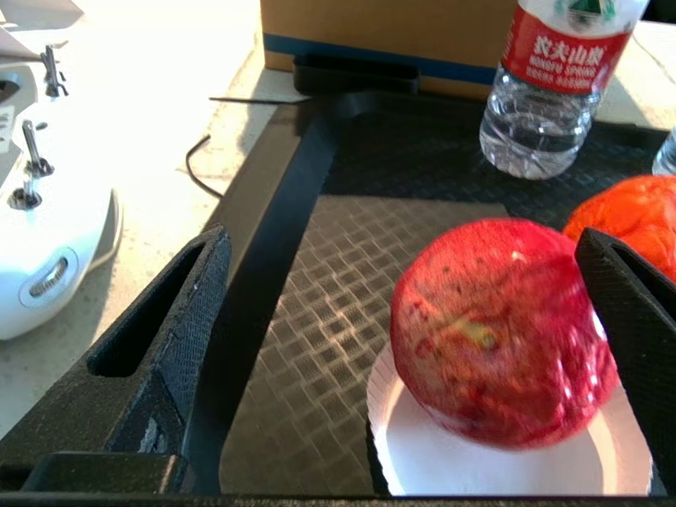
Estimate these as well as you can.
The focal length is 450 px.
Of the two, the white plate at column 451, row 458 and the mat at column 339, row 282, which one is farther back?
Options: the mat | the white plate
the mat
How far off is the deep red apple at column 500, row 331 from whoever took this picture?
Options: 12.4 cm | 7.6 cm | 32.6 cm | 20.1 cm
12.4 cm
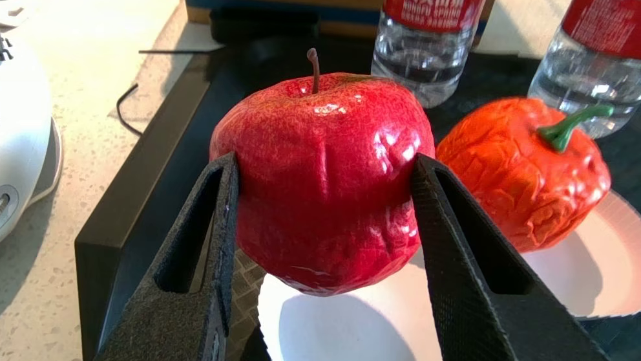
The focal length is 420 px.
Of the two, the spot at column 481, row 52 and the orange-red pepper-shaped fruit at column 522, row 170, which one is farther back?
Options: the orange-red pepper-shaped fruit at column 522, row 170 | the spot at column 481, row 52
the spot at column 481, row 52
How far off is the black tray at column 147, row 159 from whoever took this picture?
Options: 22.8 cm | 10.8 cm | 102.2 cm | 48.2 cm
22.8 cm
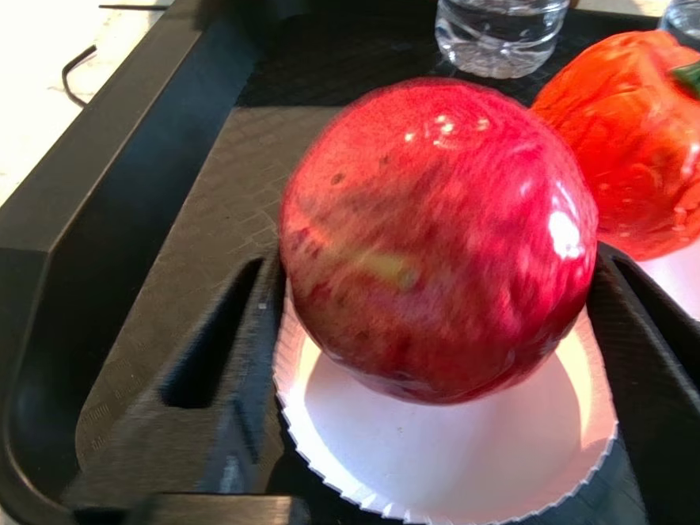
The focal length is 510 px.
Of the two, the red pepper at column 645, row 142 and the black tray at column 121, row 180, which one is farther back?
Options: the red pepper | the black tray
the black tray
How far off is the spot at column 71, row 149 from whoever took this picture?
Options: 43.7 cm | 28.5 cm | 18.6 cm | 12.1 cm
18.6 cm
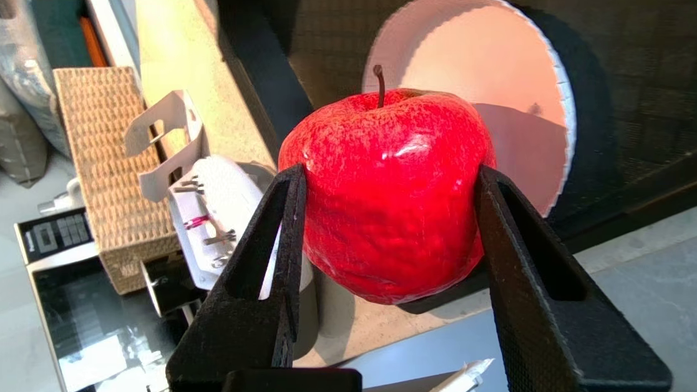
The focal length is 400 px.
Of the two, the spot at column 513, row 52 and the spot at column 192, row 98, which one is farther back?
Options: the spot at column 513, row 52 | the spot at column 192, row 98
the spot at column 192, row 98
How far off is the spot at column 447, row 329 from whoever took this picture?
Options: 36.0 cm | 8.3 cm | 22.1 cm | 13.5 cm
22.1 cm
